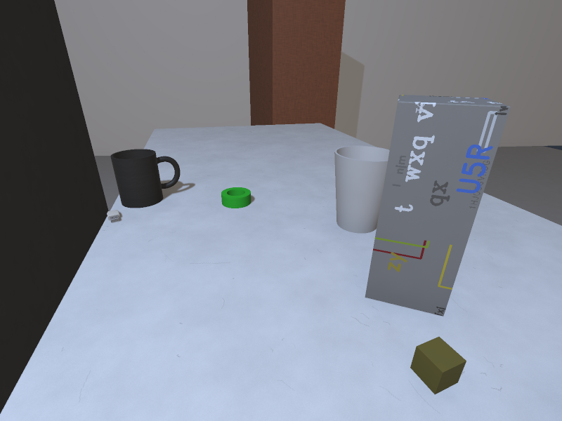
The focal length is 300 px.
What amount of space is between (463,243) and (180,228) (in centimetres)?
36.1

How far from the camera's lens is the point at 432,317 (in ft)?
0.962

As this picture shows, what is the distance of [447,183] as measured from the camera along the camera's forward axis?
245mm

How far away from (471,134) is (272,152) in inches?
26.07

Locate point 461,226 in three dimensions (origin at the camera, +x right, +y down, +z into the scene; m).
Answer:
(0.152, 0.013, 0.254)

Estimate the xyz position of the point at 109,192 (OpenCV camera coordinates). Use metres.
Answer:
(-1.403, -0.146, 2.464)

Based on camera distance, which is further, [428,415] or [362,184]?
[362,184]

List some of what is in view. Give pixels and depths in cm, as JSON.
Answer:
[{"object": "mug", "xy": [141, 177], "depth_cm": 49.4}, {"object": "box", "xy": [431, 196], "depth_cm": 25.3}, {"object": "cube", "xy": [438, 365], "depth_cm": 21.8}, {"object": "plug", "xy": [114, 215], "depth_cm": 47.1}]

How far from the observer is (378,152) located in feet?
1.479

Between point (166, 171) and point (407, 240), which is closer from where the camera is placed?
point (407, 240)

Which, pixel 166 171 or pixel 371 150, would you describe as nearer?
pixel 371 150

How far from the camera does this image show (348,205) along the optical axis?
16.77 inches

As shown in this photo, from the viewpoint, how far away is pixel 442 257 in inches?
10.66

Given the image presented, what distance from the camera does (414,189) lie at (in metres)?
0.256

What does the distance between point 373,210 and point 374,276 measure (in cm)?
14.2

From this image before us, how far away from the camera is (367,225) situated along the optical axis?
0.435m

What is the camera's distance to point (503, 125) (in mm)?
216

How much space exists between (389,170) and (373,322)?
14.4 cm
